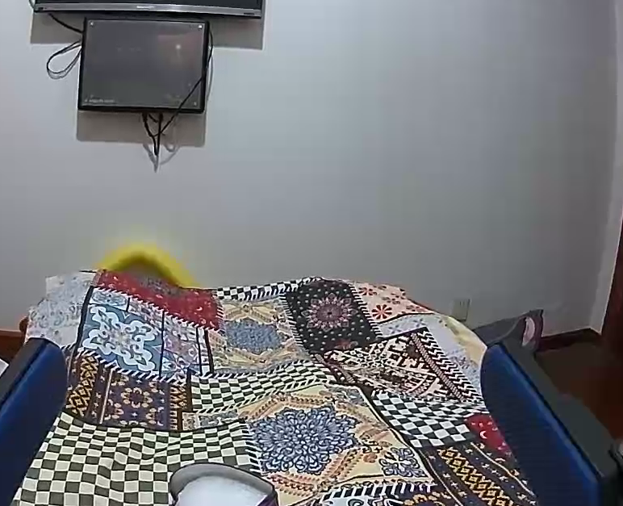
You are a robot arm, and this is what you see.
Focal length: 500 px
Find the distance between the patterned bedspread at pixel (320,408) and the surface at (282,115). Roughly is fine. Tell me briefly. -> approx 1.2 m
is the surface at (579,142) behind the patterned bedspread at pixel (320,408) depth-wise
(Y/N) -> Y.
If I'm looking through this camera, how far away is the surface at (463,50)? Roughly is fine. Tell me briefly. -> Looks like 1.7 m.
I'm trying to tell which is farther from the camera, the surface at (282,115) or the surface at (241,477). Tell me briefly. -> The surface at (282,115).
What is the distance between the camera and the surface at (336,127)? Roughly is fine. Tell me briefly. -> 1.6 m from the camera.
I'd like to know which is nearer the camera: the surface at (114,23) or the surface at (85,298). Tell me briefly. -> It's the surface at (85,298).
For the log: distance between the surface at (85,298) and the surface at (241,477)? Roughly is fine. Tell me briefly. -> I get 0.5 m.
